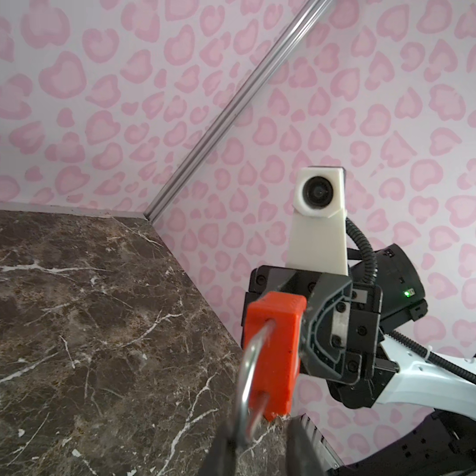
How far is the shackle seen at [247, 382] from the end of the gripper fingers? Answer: 16 mm
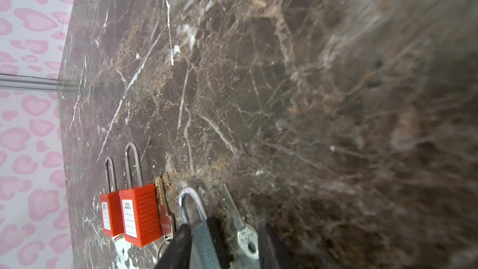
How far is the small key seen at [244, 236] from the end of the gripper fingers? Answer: 20 mm
